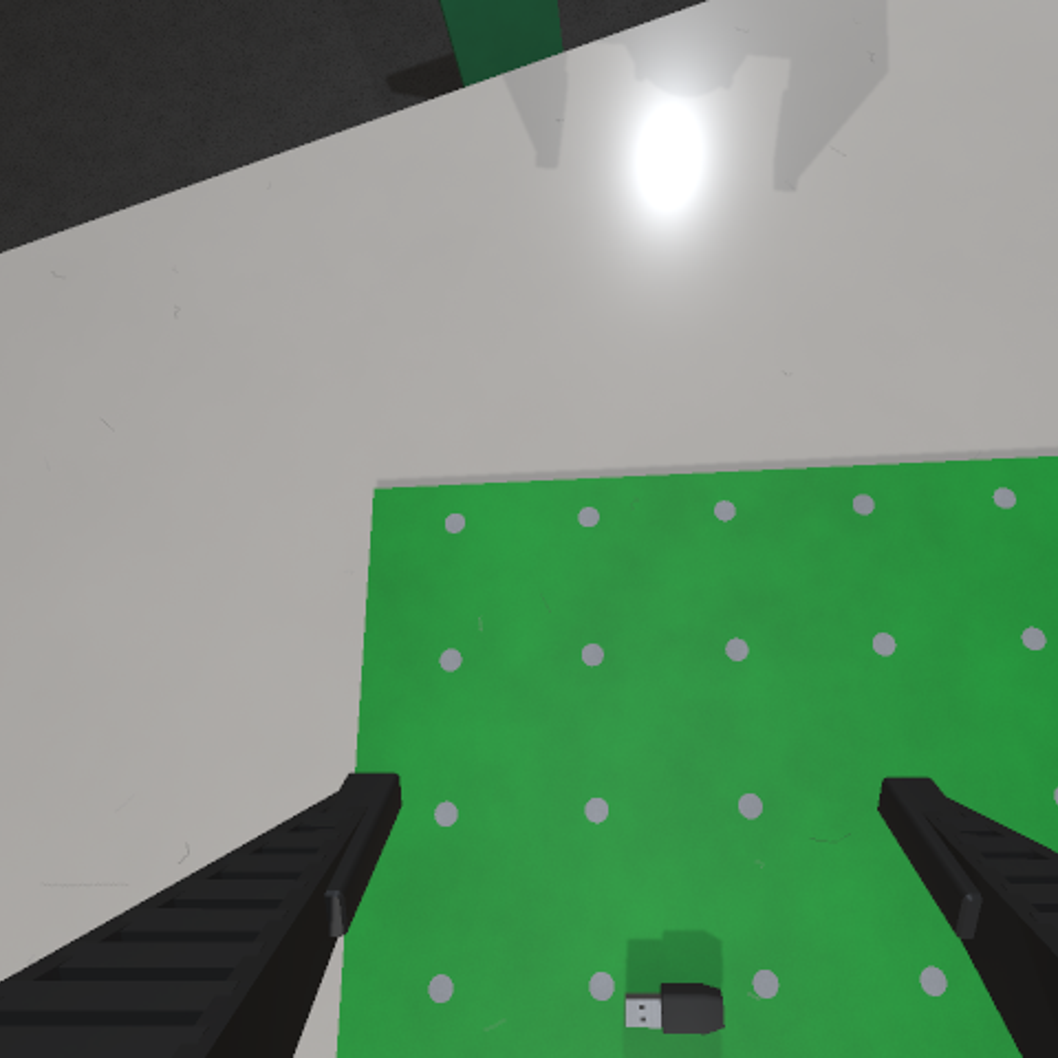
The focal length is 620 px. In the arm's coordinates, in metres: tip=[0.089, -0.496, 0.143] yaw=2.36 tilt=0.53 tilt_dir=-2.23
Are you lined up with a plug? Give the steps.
Plug: at (677, 1008)
Spot straight below the gripper: (638, 740)
Error right in the image ≈ 0.012 m
Error up in the image ≈ -0.081 m
Image right, in the arm's axes = (cos(yaw), sin(yaw)) = (cos(2.36), sin(2.36)) = (-0.710, 0.704)
Image up, in the arm's axes = (-sin(yaw), cos(yaw)) = (-0.704, -0.710)
Move = error right · image right + error up · image up = 0.012 · (-0.710, 0.704) + (-0.081) · (-0.704, -0.710) = (0.049, 0.066) m
New position = tip + move = (0.089, -0.496) + (0.049, 0.066) = (0.138, -0.430) m
Distance to move = √(0.049² + 0.066²) = 0.082 m
Lined up (within 0.02 m)? 0.082 ≥ 0.02, so no
